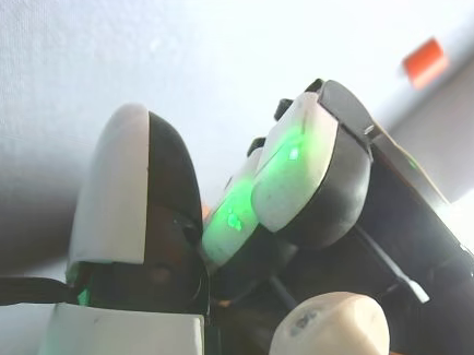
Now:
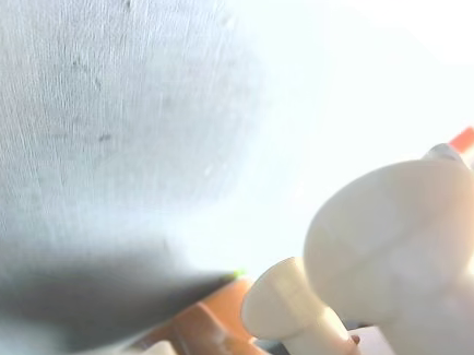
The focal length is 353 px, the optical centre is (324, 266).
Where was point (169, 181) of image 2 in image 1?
[109, 54]
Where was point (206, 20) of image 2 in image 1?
out of view
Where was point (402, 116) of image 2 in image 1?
[369, 12]
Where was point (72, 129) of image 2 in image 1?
out of view
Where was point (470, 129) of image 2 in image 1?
[432, 41]
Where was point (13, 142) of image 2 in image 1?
out of view
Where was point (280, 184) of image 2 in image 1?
[235, 77]
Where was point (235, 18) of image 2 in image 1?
out of view
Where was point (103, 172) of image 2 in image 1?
[28, 27]
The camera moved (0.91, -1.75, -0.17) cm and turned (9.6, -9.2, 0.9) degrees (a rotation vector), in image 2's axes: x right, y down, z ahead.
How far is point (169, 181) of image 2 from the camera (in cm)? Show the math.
In image 1: (109, 54)
Lens distortion: small
Without the rotation = (109, 54) rotated by (-9.6, 9.2, -0.9) degrees = (191, 142)
Shift in y = 142 - 181 = -39 px
Pixels from centre = 142 - 266 = -124 px
Depth = (focal length · move down - pixels from centre · move ahead) / shift = (353 · (-1.75) - (-124) · (-0.17)) / (-39) = (-617.75 - 21.08) / (-39) = -638.83 / (-39) = 16.4 cm
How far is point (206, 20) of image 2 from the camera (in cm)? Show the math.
In image 1: out of view, so can't triangulate
Depth by eye ≈ 10.2 cm
